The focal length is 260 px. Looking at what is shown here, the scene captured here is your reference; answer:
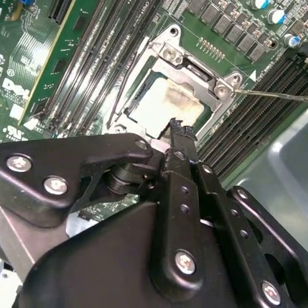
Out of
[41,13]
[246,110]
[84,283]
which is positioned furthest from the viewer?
[246,110]

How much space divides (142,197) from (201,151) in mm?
114

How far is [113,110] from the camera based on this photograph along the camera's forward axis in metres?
0.195

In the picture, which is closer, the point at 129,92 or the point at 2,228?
the point at 2,228

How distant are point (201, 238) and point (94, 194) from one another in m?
0.047

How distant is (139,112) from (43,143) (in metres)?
0.116

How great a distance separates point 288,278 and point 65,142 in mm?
91

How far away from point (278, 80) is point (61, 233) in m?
0.179

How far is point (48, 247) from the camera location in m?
0.064

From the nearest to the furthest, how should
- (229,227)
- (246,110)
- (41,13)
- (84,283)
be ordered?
1. (84,283)
2. (229,227)
3. (41,13)
4. (246,110)

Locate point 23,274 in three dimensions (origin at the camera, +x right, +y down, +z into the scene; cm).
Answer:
(-3.3, 3.0, 6.4)

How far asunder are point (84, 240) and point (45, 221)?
0.012 meters

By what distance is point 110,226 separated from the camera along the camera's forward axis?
2.80 inches

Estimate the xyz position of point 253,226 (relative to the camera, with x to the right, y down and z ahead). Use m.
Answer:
(0.042, 0.030, 0.105)

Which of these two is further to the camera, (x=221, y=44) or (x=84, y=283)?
(x=221, y=44)

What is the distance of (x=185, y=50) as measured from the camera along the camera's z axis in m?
0.174

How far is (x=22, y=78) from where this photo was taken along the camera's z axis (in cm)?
18.6

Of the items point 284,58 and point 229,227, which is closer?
point 229,227

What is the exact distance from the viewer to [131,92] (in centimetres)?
18.7

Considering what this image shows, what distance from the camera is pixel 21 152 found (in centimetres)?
7.4

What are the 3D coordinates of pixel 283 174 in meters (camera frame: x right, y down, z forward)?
(0.098, 0.015, 0.190)

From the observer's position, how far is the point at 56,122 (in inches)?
7.79

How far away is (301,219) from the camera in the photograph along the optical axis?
0.520 feet
